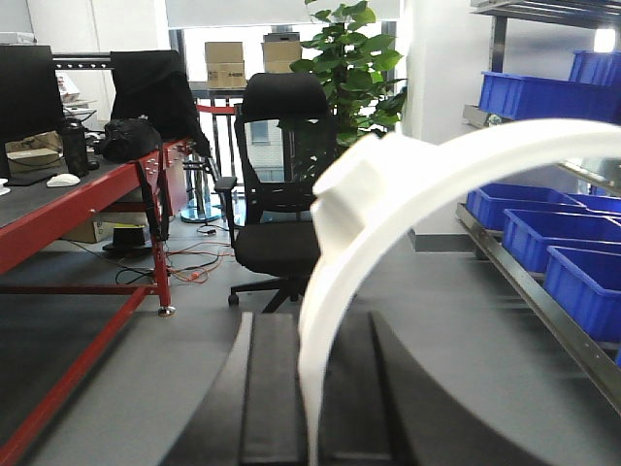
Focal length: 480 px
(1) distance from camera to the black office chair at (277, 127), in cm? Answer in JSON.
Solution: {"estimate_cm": 224.8}
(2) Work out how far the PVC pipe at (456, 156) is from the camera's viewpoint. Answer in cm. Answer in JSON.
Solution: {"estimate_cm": 8.0}
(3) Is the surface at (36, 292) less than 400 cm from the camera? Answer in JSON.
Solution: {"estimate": true}
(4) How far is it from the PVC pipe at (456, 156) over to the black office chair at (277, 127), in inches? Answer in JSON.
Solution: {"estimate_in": 87.2}
